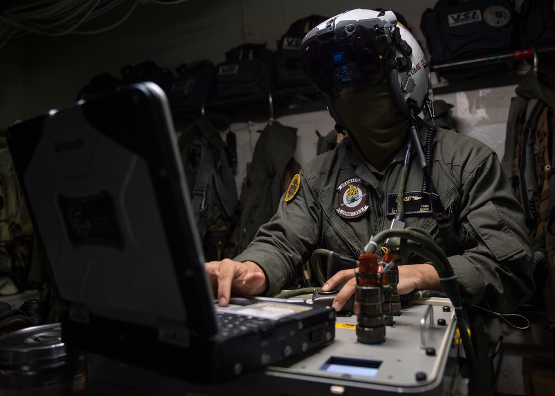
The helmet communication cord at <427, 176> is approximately 0.02 meters in width.
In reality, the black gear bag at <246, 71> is 0.31 meters wide.
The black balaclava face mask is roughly 0.19 meters across.
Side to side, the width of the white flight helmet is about 0.29 meters.
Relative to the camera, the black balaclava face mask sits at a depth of 1.60 meters.
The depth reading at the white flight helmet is 1.55 meters.
